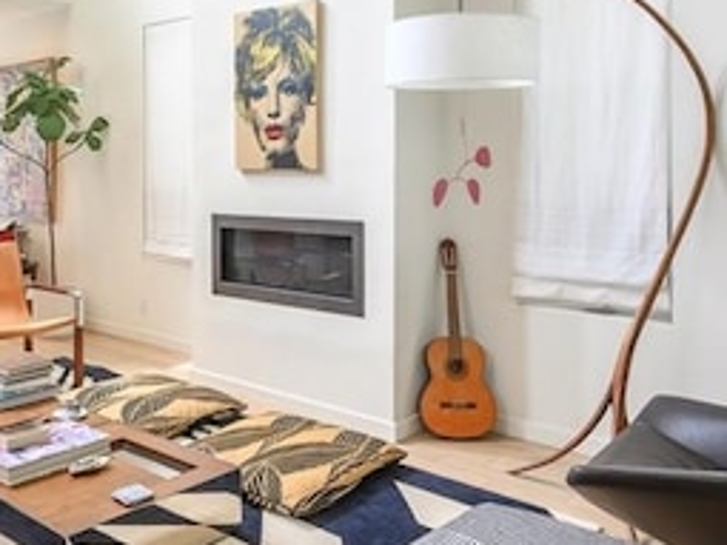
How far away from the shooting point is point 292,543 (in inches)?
114

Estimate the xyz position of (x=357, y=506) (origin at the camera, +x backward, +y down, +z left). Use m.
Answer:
(-3.25, 0.89, 0.05)

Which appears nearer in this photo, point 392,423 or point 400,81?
point 400,81

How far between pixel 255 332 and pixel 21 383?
1.52m

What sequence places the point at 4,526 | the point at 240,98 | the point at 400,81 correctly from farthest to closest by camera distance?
the point at 240,98 > the point at 400,81 > the point at 4,526

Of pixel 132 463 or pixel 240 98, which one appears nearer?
pixel 132 463

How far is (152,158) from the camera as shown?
18.4ft

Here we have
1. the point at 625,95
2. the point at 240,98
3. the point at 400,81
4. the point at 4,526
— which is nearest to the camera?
the point at 4,526

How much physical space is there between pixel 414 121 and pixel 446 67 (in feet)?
3.34

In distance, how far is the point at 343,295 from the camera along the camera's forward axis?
4.14m

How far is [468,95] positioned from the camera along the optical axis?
406cm

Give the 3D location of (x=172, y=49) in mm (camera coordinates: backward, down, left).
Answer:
(-5413, -1604, 1385)

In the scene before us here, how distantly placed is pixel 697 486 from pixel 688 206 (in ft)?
4.88

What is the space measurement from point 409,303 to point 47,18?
428cm

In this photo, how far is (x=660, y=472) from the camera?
7.51 ft

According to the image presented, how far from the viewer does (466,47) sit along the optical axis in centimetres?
291

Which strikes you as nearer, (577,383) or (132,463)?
(132,463)

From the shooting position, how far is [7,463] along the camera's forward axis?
8.17 feet

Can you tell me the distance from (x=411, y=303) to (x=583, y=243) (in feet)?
2.77

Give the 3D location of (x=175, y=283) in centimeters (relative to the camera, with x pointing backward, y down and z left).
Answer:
(-560, 7, 137)

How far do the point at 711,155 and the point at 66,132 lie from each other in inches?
180

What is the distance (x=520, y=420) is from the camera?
413 cm

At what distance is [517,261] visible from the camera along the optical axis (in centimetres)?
402
